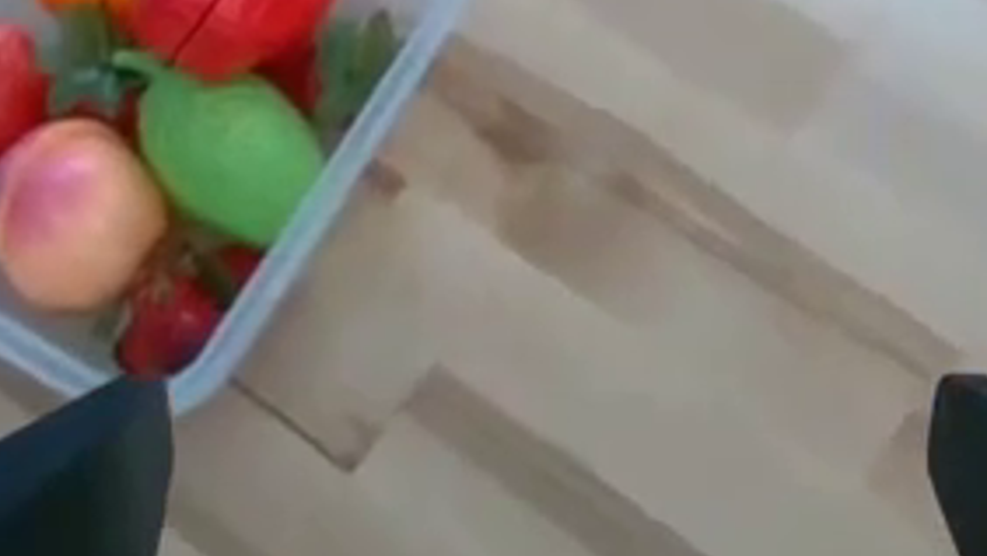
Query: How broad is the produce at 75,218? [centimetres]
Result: Approx. 5.0 cm
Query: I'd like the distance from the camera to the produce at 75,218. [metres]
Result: Approx. 0.329 m
